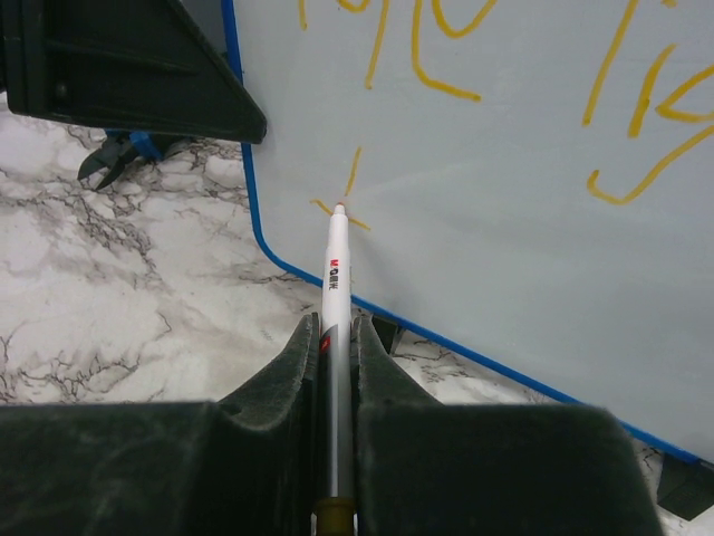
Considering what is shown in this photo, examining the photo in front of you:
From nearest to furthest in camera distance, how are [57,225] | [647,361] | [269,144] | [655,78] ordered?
[655,78], [647,361], [269,144], [57,225]

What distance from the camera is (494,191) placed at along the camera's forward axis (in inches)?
6.21

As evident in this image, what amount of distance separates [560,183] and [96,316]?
0.888 ft

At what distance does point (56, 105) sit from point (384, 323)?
0.160 m

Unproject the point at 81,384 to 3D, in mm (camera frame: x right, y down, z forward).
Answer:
(-163, 66, 253)

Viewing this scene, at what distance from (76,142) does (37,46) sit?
0.827 ft

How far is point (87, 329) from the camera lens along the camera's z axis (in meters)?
0.268

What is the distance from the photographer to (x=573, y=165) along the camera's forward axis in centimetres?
13.7

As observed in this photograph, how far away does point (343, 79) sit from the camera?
0.539 ft

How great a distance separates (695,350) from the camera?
0.149m

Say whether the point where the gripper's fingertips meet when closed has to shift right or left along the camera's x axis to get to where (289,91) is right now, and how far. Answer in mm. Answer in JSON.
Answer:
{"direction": "left", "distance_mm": 24}

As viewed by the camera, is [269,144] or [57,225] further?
[57,225]

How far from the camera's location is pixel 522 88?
0.135 meters

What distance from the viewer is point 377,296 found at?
22.3cm

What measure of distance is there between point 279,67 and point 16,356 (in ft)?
0.797

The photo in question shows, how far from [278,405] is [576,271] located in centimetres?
12.4

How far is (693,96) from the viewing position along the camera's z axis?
110 mm

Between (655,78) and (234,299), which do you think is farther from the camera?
(234,299)

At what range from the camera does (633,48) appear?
112 mm

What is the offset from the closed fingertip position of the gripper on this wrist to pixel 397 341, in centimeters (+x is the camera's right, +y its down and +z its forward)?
(2.6, 1.8, 8.7)

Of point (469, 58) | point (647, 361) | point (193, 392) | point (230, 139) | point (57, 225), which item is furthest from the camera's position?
point (57, 225)

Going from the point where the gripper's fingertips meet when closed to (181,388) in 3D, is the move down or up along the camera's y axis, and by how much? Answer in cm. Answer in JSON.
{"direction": "down", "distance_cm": 4.6}

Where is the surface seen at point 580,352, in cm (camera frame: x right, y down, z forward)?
(8.9, 3.3, 17.6)

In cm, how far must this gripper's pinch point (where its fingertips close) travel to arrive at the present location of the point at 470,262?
6.4

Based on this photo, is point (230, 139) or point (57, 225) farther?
point (57, 225)

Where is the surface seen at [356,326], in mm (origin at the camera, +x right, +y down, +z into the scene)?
(-1, 17, 137)

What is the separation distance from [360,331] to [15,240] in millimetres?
307
